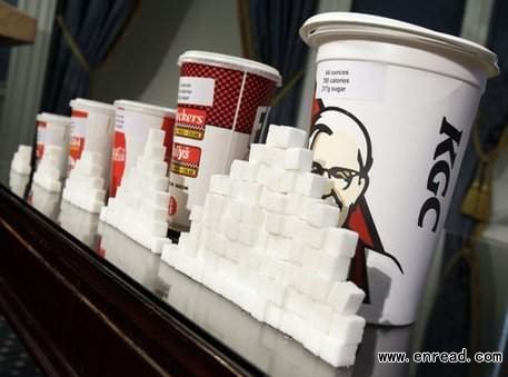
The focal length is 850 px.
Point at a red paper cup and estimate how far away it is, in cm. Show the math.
Position in the image: (213, 122)
Endpoints: (171, 227), (240, 58)
Size in pixels = √((240 − 171)² + (227 − 58)²) = 183 px
Physical size ≈ 16.0 cm
Depth = focal length × physical size ÷ size in pixels = 850 × 16.0 ÷ 183 = 74.3 cm
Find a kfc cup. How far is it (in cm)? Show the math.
Position in the image: (391, 144)
Endpoints: (389, 19), (394, 324)
Size in pixels = √((394 − 389)² + (324 − 19)²) = 305 px
Physical size ≈ 21.4 cm
Depth = focal length × physical size ÷ size in pixels = 850 × 21.4 ÷ 305 = 59.6 cm
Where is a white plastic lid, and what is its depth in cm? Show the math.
Position in the image: (391, 32)
Endpoints: (307, 21), (496, 57)
Size in pixels = √((496 − 307)² + (57 − 21)²) = 192 px
Physical size ≈ 13.2 cm
Depth = focal length × physical size ÷ size in pixels = 850 × 13.2 ÷ 192 = 58.4 cm
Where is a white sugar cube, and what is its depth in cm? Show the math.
Position in the image: (345, 297)
Endpoints: (328, 295), (362, 300)
Size in pixels = √((362 − 328)² + (300 − 295)²) = 34 px
Physical size ≈ 2.1 cm
Depth = focal length × physical size ÷ size in pixels = 850 × 2.1 ÷ 34 = 52.5 cm
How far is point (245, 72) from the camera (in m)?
0.73
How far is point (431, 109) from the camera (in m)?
0.59
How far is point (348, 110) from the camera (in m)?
0.60
